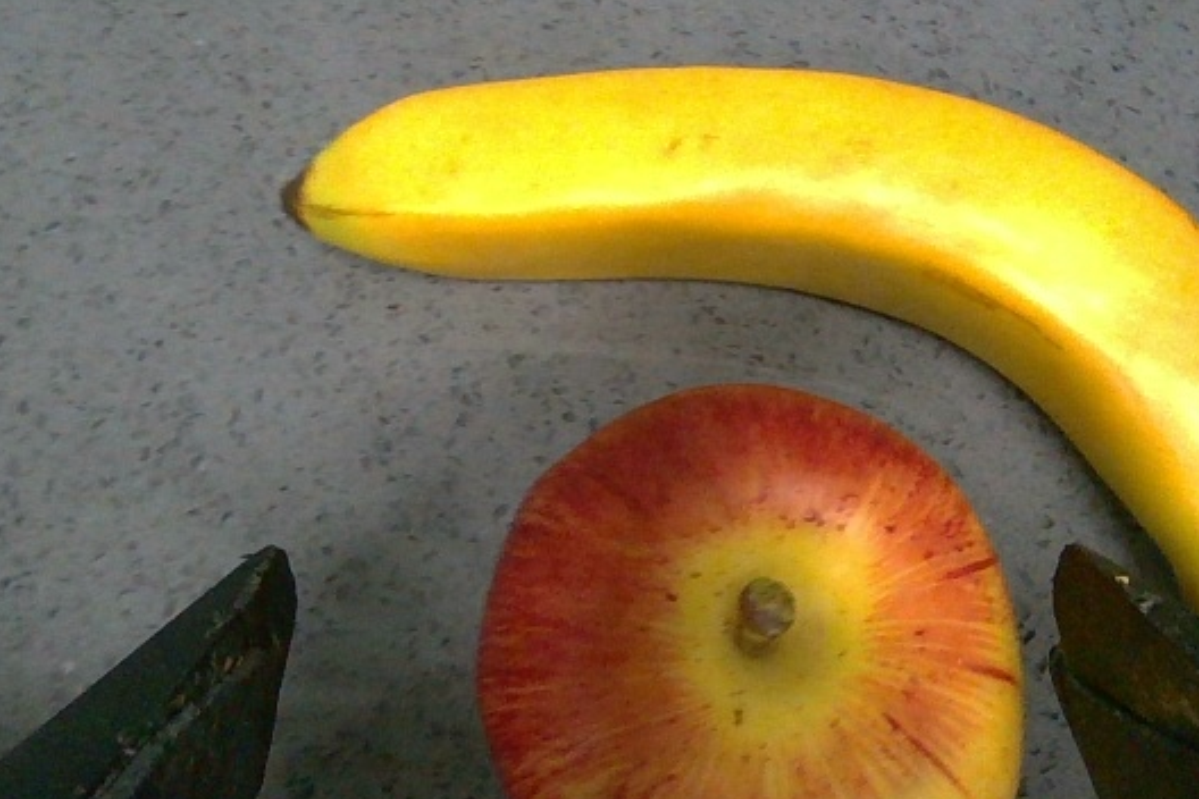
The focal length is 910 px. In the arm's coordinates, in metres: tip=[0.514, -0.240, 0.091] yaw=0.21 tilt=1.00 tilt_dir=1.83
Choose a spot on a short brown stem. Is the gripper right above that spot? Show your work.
Short brown stem: pixel (766, 602)
Spot straight below the gripper: (655, 562)
Gap right in the picture ≈ 0.011 m
Gap up in the picture ≈ -0.004 m
Picture right, in the arm's axes = (cos(yaw), sin(yaw)) = (cos(0.21), sin(0.21)) = (0.978, 0.208)
Picture up, in the arm's axes = (-sin(yaw), cos(yaw)) = (-0.208, 0.978)
Move = gap right · picture right + gap up · picture up = 0.011 · (0.978, 0.208) + (-0.004) · (-0.208, 0.978) = (0.012, -0.002) m
Goal = tip + move = (0.514, -0.240) + (0.012, -0.002) = (0.526, -0.242) m
Length of the move = √(0.012² + (-0.002)²) = 0.012 m
Lined up (within 0.02 m)? 0.012 < 0.02, so yes
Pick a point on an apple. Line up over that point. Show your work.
Apple: pixel (750, 659)
Spot straight below the gripper: (655, 562)
Gap right in the picture ≈ 0.010 m
Gap up in the picture ≈ -0.010 m
Picture right, in the arm's axes = (cos(yaw), sin(yaw)) = (cos(0.21), sin(0.21)) = (0.978, 0.208)
Picture up, in the arm's axes = (-sin(yaw), cos(yaw)) = (-0.208, 0.978)
Move = gap right · picture right + gap up · picture up = 0.010 · (0.978, 0.208) + (-0.010) · (-0.208, 0.978) = (0.012, -0.008) m
Goal = tip + move = (0.514, -0.240) + (0.012, -0.008) = (0.526, -0.248) m
Length of the move = √(0.012² + (-0.008)²) = 0.014 m
Lined up before the move (within 0.02 m)? 0.014 < 0.02, so yes
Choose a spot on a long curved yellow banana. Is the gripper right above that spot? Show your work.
Long curved yellow banana: pixel (943, 212)
Spot straight below the gripper: (655, 562)
Gap right in the picture ≈ 0.050 m
Gap up in the picture ≈ 0.065 m
Picture right, in the arm's axes = (cos(yaw), sin(yaw)) = (cos(0.21), sin(0.21)) = (0.978, 0.208)
Picture up, in the arm's axes = (-sin(yaw), cos(yaw)) = (-0.208, 0.978)
Move = gap right · picture right + gap up · picture up = 0.050 · (0.978, 0.208) + 0.065 · (-0.208, 0.978) = (0.035, 0.074) m
Goal = tip + move = (0.514, -0.240) + (0.035, 0.074) = (0.549, -0.166) m
Length of the move = √(0.035² + 0.074²) = 0.082 m
Lined up (within 0.02 m)? 0.082 ≥ 0.02, so no
